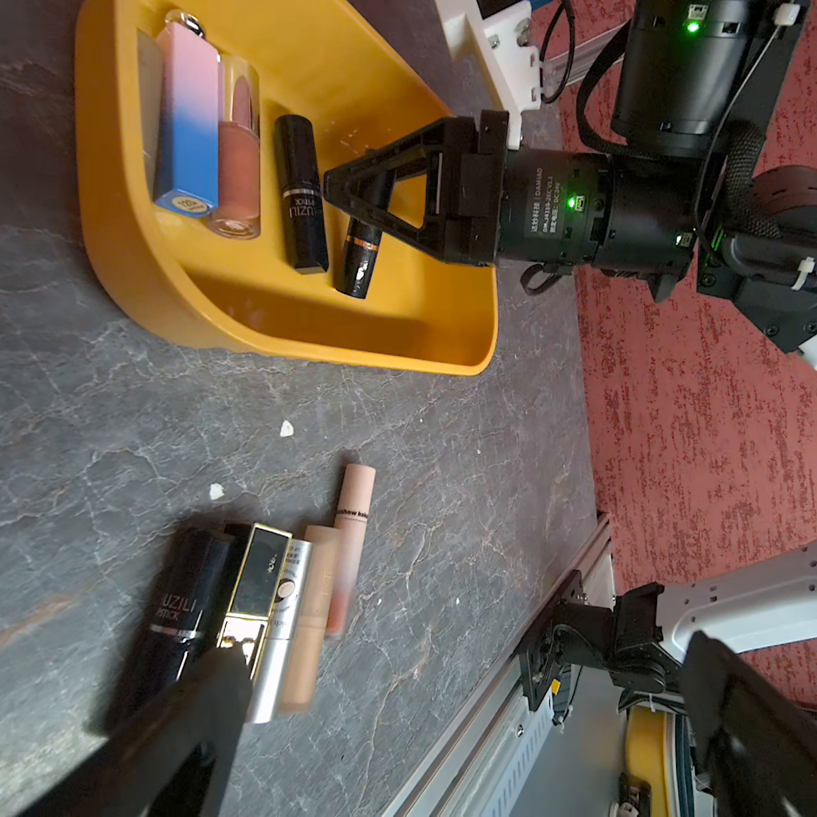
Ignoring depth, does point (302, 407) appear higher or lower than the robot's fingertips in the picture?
higher
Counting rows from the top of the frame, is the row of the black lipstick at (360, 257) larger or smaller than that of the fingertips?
smaller
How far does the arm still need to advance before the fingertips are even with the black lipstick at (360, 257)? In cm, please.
about 22.7 cm
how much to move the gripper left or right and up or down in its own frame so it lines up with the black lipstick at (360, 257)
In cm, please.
left by 6.5 cm / up by 3.7 cm
